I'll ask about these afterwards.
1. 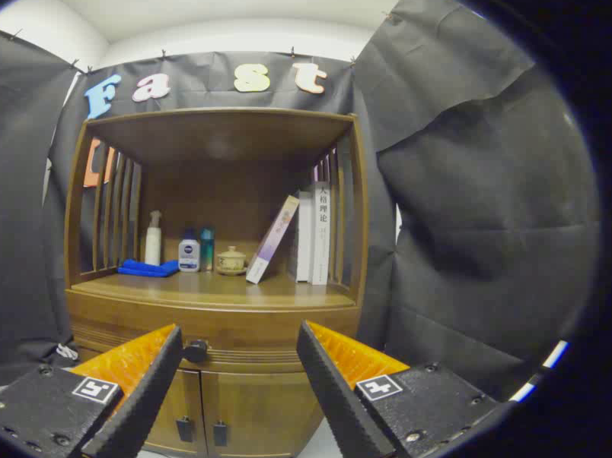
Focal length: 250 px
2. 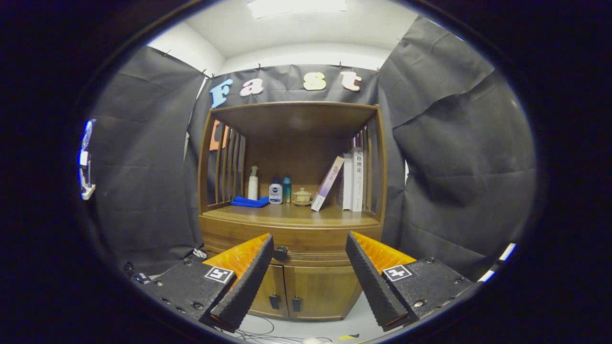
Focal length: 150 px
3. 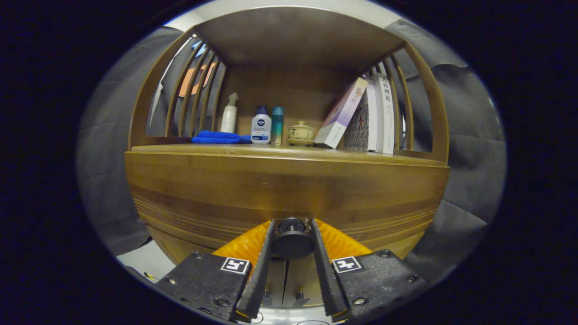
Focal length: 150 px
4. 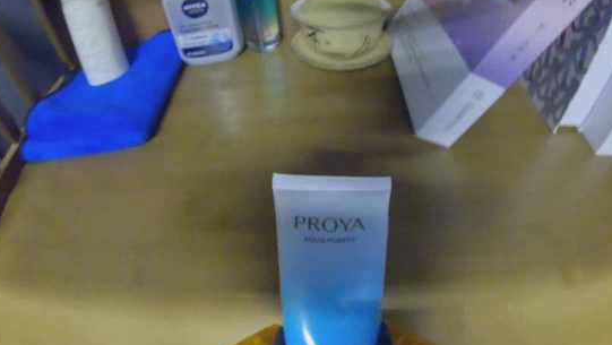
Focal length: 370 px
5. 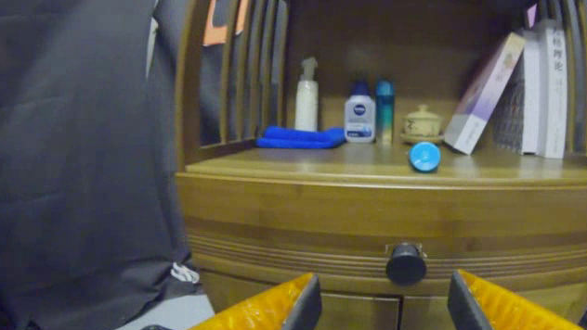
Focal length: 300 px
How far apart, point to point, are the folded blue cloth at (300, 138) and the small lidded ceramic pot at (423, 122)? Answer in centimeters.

Approximately 22 cm.

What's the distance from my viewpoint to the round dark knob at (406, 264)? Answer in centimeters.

I'd estimate 25 cm.

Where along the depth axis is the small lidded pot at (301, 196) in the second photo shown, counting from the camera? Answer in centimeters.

Somewhere near 65 cm.

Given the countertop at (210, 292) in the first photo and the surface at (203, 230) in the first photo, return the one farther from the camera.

The surface at (203, 230) in the first photo, by depth.

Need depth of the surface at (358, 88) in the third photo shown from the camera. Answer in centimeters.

I'd say 29 cm.

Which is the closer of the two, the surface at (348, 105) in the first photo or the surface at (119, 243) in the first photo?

The surface at (119, 243) in the first photo sits closer.

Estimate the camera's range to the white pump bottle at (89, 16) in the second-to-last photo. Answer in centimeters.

26 cm.

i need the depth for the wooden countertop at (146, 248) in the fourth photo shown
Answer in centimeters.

20 cm or so.

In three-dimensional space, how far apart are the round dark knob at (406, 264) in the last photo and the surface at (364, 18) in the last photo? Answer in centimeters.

About 58 cm.

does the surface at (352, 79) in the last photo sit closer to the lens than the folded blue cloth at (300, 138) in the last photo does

no

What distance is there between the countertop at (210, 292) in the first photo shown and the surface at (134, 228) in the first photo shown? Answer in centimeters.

40 cm or so.

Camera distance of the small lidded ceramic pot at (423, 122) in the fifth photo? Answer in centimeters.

About 50 cm from the camera.

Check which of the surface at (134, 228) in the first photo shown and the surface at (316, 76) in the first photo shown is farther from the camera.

It would be the surface at (316, 76) in the first photo shown.

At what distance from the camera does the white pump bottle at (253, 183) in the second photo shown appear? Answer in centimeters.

70 cm from the camera.

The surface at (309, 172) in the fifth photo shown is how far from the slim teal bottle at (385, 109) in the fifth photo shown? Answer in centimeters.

About 33 cm, straight-line.

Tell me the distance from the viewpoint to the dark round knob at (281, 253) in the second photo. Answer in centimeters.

The depth is 34 cm.

